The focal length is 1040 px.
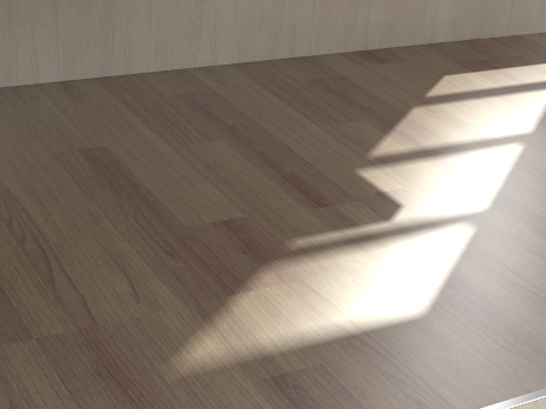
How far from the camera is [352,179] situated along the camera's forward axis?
2.75m

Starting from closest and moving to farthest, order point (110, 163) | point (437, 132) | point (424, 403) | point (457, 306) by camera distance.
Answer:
point (424, 403)
point (457, 306)
point (110, 163)
point (437, 132)

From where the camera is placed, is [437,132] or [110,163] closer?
[110,163]

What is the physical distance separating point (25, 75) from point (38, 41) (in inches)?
4.3

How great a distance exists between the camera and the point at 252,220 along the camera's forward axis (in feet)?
8.13

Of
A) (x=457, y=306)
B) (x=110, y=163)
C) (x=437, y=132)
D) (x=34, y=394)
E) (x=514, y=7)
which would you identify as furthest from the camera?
(x=514, y=7)

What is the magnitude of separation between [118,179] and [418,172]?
0.82 metres

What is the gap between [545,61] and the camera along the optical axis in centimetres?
381

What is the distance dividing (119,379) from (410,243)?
875 mm

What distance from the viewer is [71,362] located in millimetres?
1901

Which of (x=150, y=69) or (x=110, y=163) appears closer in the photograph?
(x=110, y=163)

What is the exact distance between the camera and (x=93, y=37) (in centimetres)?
308

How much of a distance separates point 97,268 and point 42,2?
1.07m

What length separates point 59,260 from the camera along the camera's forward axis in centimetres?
221

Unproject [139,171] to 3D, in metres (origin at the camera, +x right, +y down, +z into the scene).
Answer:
(-0.34, -0.09, 2.63)

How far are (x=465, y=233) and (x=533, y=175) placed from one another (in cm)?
45

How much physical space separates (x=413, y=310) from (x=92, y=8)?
4.62 feet

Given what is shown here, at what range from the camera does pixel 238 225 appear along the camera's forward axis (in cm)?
245

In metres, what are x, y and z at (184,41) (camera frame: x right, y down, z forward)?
(-0.28, -0.51, 3.26)

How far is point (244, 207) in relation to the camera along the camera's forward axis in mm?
2530

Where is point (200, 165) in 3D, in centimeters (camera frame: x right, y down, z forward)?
(-19, -10, 271)

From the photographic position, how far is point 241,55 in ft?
11.2
